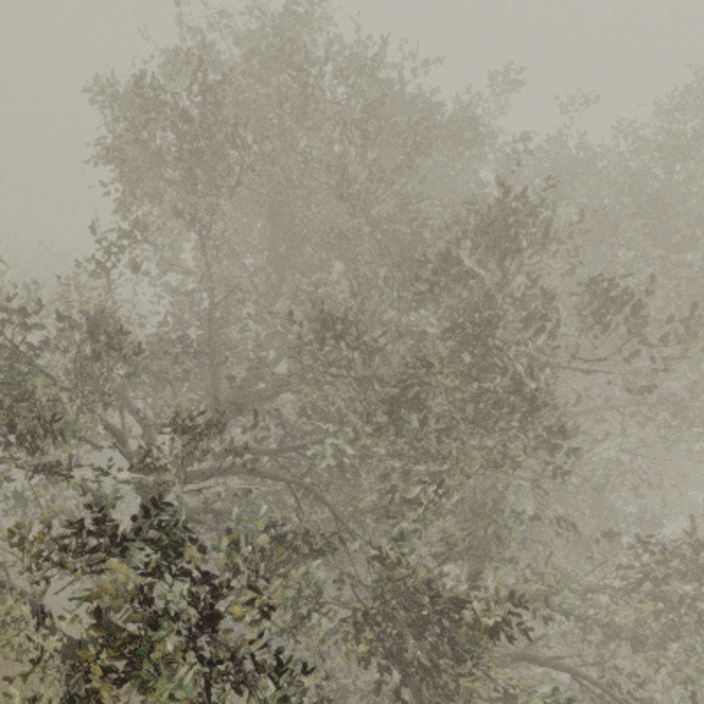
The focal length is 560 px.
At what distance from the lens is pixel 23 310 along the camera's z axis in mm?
7904

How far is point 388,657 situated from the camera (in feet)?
28.2

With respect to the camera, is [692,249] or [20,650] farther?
[692,249]

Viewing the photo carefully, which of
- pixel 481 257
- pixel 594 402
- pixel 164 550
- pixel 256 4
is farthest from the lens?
pixel 594 402

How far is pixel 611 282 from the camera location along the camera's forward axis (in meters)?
7.36

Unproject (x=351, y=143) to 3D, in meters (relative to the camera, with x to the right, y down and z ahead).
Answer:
(-0.06, -3.43, 9.15)

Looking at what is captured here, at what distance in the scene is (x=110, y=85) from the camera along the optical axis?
9.55 m

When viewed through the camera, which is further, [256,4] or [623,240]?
[623,240]

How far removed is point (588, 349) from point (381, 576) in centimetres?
828

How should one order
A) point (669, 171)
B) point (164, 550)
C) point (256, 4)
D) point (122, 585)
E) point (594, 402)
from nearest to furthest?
point (164, 550), point (122, 585), point (256, 4), point (669, 171), point (594, 402)

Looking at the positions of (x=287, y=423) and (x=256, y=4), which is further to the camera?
(x=287, y=423)

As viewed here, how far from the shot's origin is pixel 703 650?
8.90m

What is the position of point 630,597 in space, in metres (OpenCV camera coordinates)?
(4.45, 3.96, 9.87)

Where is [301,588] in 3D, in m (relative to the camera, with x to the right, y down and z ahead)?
(-0.79, 3.48, 8.41)

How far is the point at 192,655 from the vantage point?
24.3 feet

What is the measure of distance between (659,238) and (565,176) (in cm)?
209

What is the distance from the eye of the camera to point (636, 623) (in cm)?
943

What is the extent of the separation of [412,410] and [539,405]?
162 cm

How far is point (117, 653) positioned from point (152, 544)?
1.01 m

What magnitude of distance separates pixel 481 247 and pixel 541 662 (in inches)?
301

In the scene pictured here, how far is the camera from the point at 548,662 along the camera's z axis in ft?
34.8

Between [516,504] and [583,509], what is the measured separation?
1781 mm

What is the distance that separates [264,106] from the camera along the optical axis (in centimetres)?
1040
